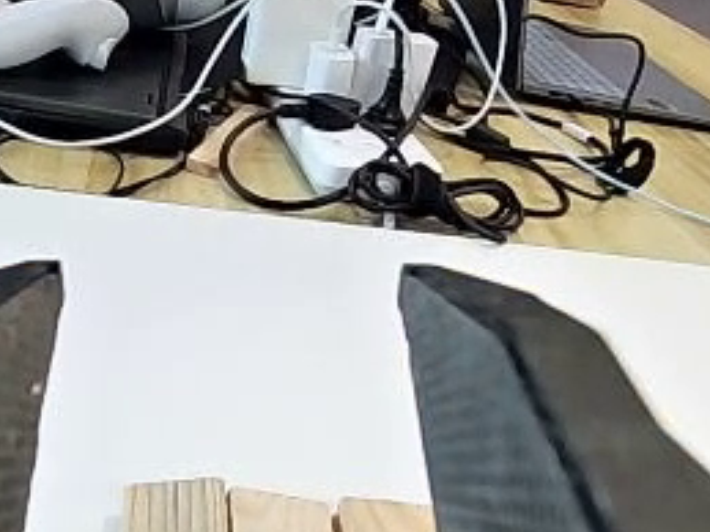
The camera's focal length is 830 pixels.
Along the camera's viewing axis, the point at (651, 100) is 35.8 inches out.
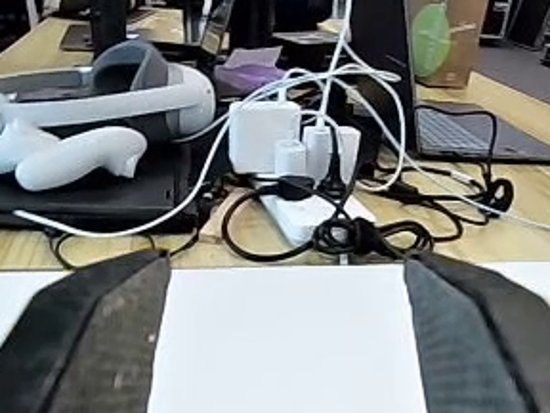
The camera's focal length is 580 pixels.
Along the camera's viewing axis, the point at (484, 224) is 25.7 inches out.
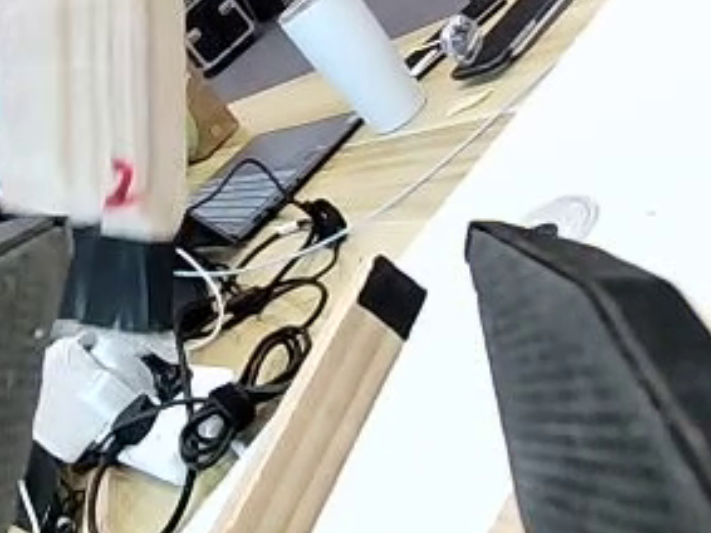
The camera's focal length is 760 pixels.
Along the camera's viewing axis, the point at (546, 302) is 3.2 inches out.
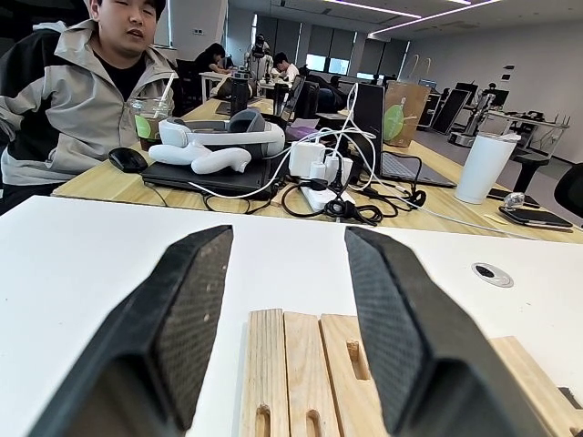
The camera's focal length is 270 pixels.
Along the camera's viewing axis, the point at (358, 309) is 3.4 inches out.
